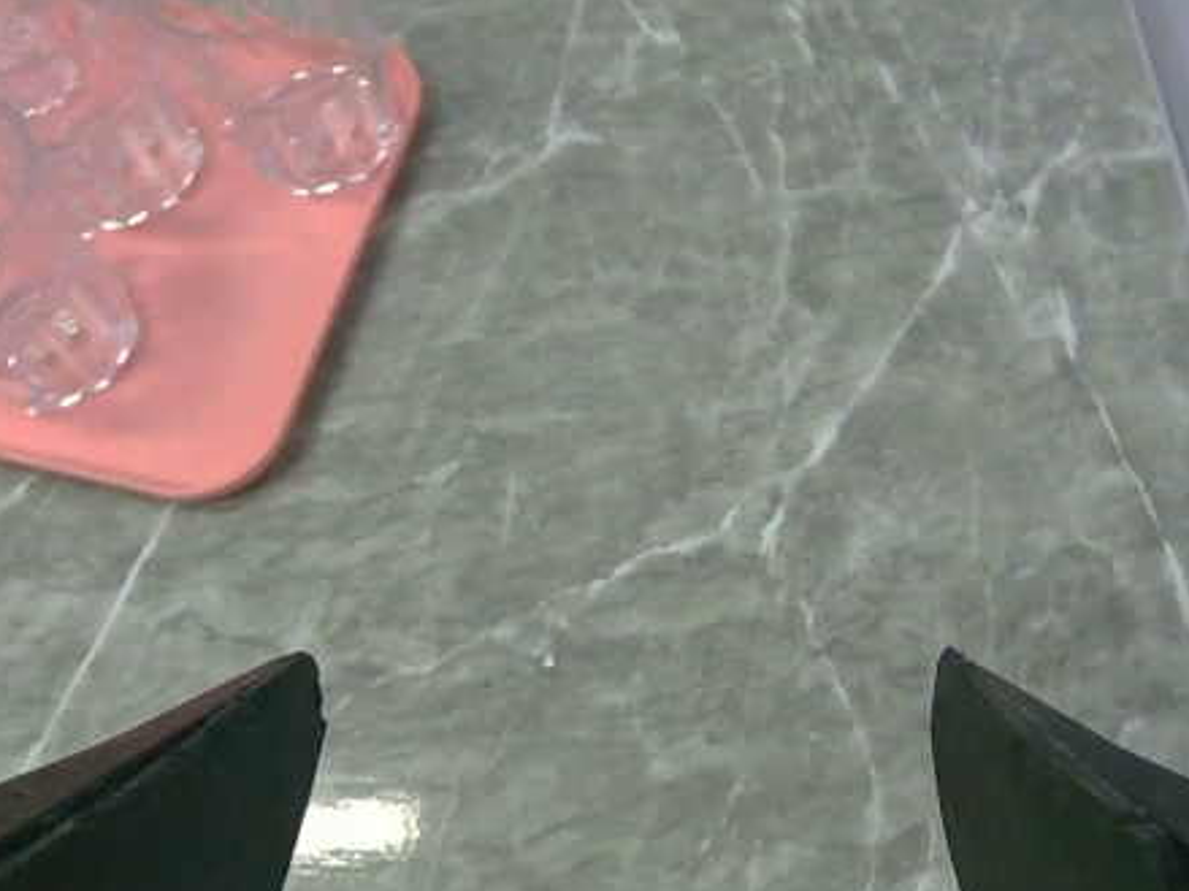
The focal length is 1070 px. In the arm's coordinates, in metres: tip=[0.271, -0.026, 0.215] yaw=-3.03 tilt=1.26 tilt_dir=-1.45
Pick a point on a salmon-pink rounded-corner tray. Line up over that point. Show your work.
Salmon-pink rounded-corner tray: pixel (242, 274)
Where the gripper would land: (674, 854)
Error right in the picture ≈ -0.171 m
Error up in the picture ≈ 0.222 m
Picture right, in the arm's axes = (cos(yaw), sin(yaw)) = (cos(-3.03), sin(-3.03)) = (-0.994, -0.111)
Picture up, in the arm's axes = (-sin(yaw), cos(yaw)) = (0.111, -0.994)
Move = error right · picture right + error up · picture up = -0.171 · (-0.994, -0.111) + 0.222 · (0.111, -0.994) = (0.195, -0.202) m
Target = tip + move = (0.271, -0.026) + (0.195, -0.202) = (0.466, -0.228) m
Length of the move = √(0.195² + (-0.202)²) = 0.281 m
Lined up already (within 0.02 m)? 0.281 ≥ 0.02, so no
